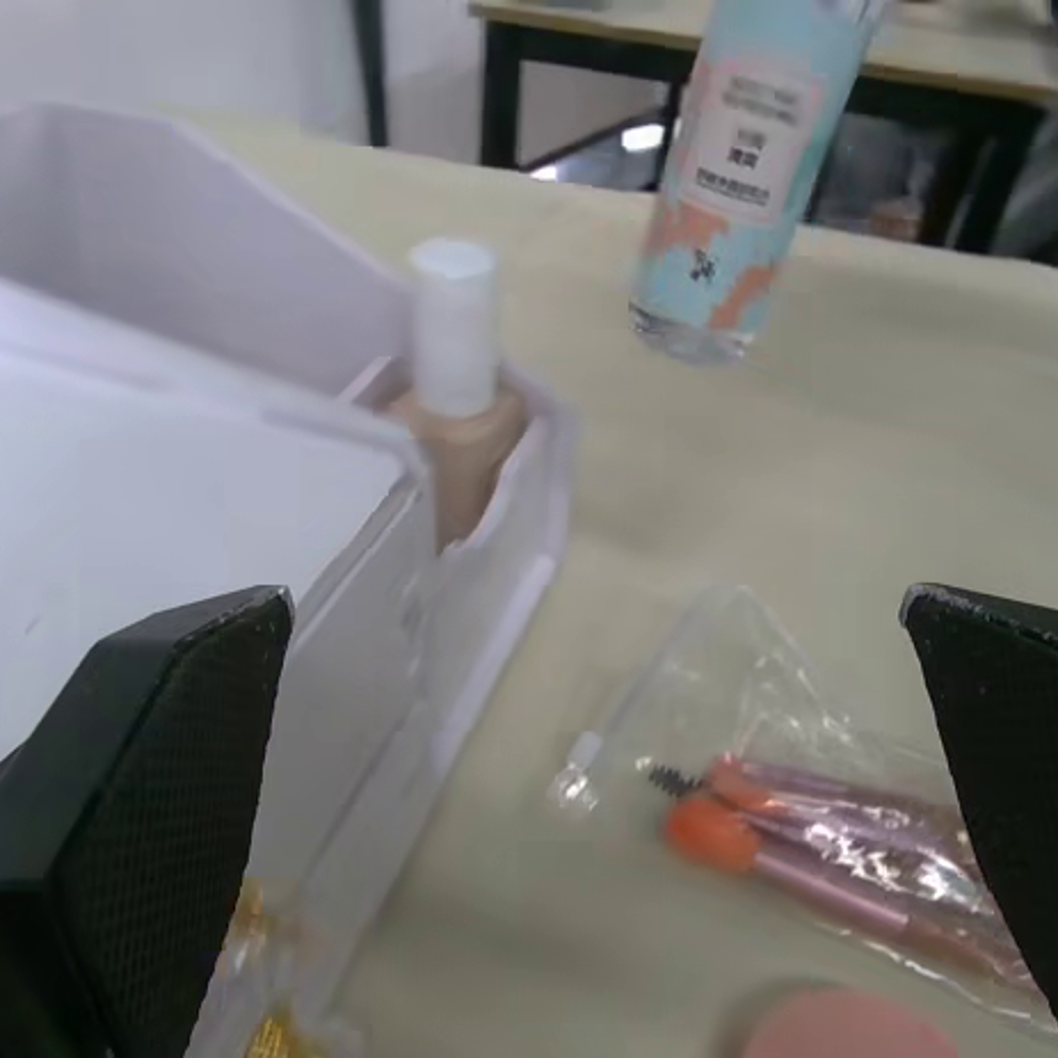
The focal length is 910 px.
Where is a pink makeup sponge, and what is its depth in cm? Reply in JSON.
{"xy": [830, 1040], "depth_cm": 19.2}
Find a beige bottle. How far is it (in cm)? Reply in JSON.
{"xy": [465, 421], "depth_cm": 26.2}
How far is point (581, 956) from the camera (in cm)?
21.3
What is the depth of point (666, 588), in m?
0.322
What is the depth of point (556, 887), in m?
0.227
